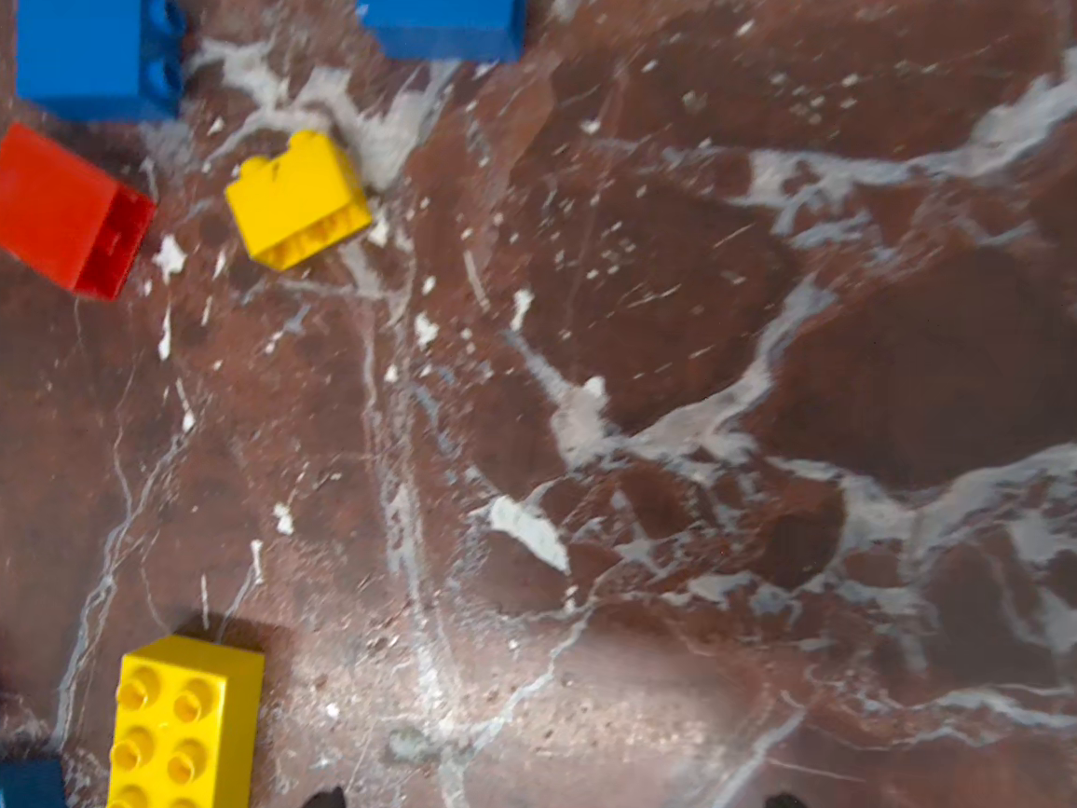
Which is the smaller object in reality, the long yellow brick at column 181, row 741 or the small yellow brick at column 296, row 199? Format: JSON
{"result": "small yellow brick"}
Given that the small yellow brick at column 296, row 199 won't move, must the red brick at column 61, row 209 go left or right to reach it? Format: JSON
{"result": "right"}
If someone slid the long yellow brick at column 181, row 741 over to the small yellow brick at column 296, row 199, would it travel up or down in the frame? Format: JSON
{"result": "up"}
With respect to the red brick at column 61, row 209, what is the relative position of the long yellow brick at column 181, row 741 along the camera's left/right, up/down and forward/back axes? [inches] No need to be exact. Count right and down and forward as positive. Format: JSON
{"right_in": 1, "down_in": 5, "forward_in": 0}
